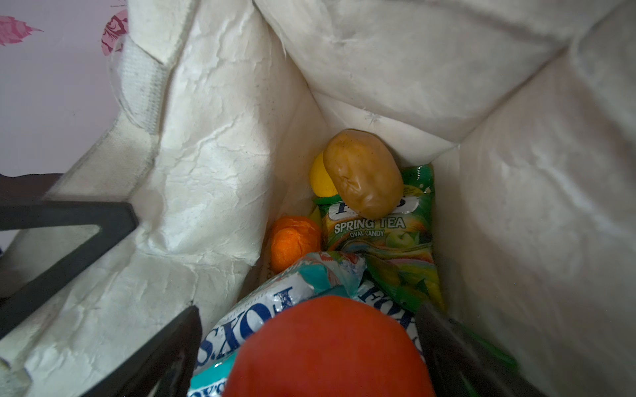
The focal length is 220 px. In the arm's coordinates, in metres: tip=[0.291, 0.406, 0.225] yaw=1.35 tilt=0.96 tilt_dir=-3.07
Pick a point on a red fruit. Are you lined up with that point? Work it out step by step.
Red fruit: pixel (327, 346)
Where the gripper would land if lowered straight down: (306, 315)
Gap right in the image ≈ 0.013 m
Gap up in the image ≈ -0.008 m
Image right, in the arm's axes = (cos(yaw), sin(yaw)) = (cos(1.35), sin(1.35)) = (0.219, 0.976)
Image up, in the arm's axes = (-sin(yaw), cos(yaw)) = (-0.976, 0.219)
Move = gap right × image right + gap up × image up = 0.013 × (0.219, 0.976) + (-0.008) × (-0.976, 0.219) = (0.011, 0.011) m
New position = tip + move = (0.291, 0.406) + (0.011, 0.011) = (0.302, 0.417) m
Distance to move = √(0.011² + 0.011²) = 0.016 m
Lined up (within 0.02 m)? 0.016 < 0.02, so yes
